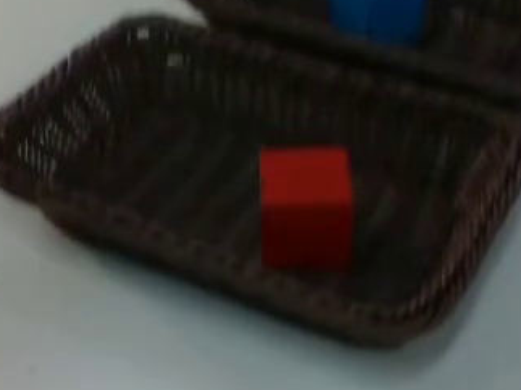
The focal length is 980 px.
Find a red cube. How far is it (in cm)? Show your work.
Pixel: (305, 181)
Opposite edges: (306, 149), (306, 268)
Apparent span = 268 − 149 = 119 px
Real span ≈ 6.7 cm
Depth = focal length × real span / apparent span = 980 × 6.7 / 119 = 55.2 cm
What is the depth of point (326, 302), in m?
0.478
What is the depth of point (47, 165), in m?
0.603
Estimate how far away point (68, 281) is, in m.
0.570
